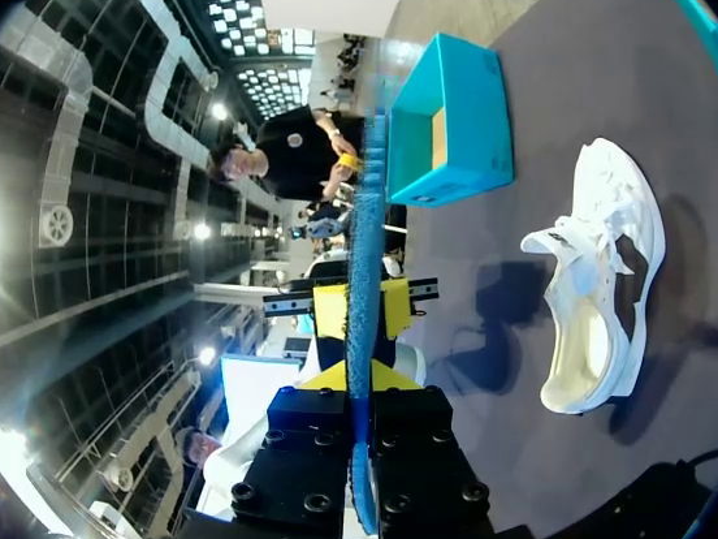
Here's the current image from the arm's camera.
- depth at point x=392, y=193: 28.9 in
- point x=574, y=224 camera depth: 7.3 in
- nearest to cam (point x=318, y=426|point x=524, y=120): point x=318, y=426
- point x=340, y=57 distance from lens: 217.4 in
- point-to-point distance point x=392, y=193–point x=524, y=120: 16.9 in
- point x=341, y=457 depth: 2.4 in
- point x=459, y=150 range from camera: 14.9 in
